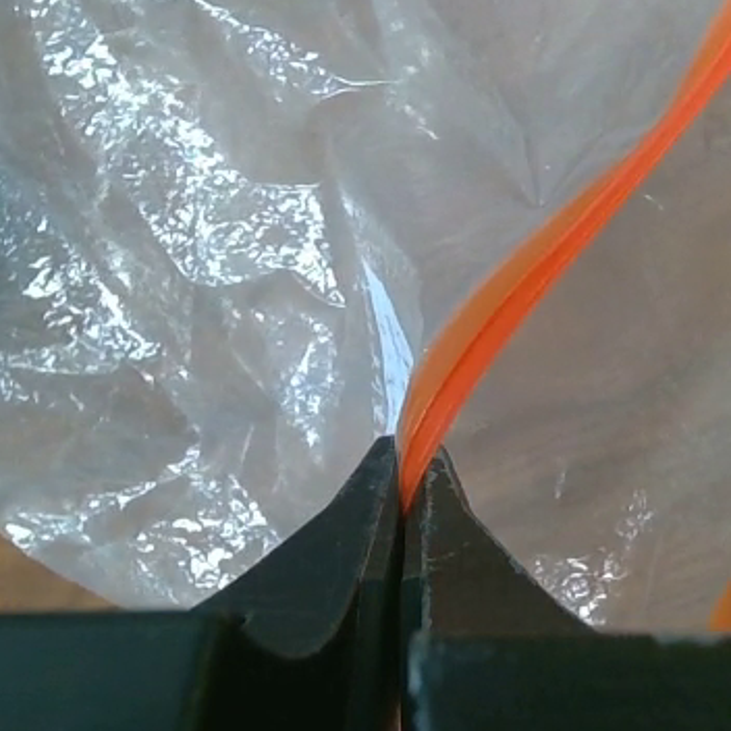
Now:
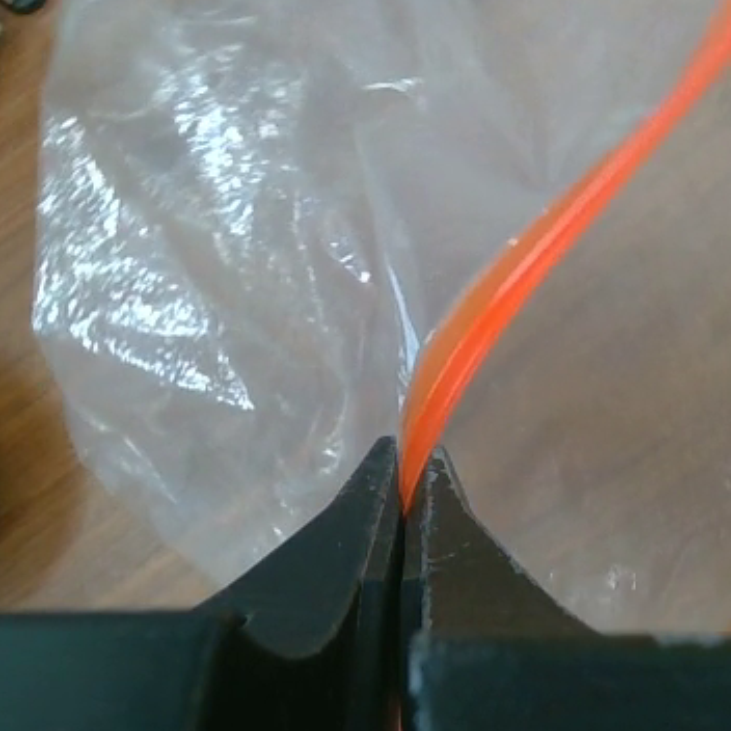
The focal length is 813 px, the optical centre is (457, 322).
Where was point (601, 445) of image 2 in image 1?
[721, 326]
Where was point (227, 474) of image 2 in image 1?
[270, 274]
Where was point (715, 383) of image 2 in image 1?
out of view
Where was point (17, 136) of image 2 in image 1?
out of view
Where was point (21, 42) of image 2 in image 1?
out of view
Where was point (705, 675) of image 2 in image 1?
on the gripper
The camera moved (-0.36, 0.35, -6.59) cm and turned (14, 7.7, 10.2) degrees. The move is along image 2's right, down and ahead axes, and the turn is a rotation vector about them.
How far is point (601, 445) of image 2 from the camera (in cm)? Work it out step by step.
Same point in image 1: (721, 326)
Lens distortion: small
With the camera's turn undone = (721, 326) rotated by (-14, -7.7, -10.2) degrees = (624, 487)
Parallax in y = 487 - 445 = 42 px
Pixels from centre = 487 - 322 = 165 px
Depth = (focal length * move down - pixels from centre * move ahead) / parallax = (813 * 0.35 - 165 * (-6.59)) / 42 = (284.55 - (-1087.35)) / 42 = 1371.9 / 42 = 32.7 cm
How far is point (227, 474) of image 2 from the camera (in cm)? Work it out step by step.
Same point in image 1: (270, 274)
Lens distortion: small
With the camera's turn undone = (270, 274) rotated by (-14, -7.7, -10.2) degrees = (158, 523)
Parallax in x = 158 - 227 = -69 px
Pixels from centre = 158 - 457 = -299 px
Depth = (focal length * move right - pixels from centre * move ahead) / parallax = (813 * (-0.36) - (-299) * (-6.59)) / (-69) = (-292.68 - 1970.41) / (-69) = -2263.09 / (-69) = 32.8 cm
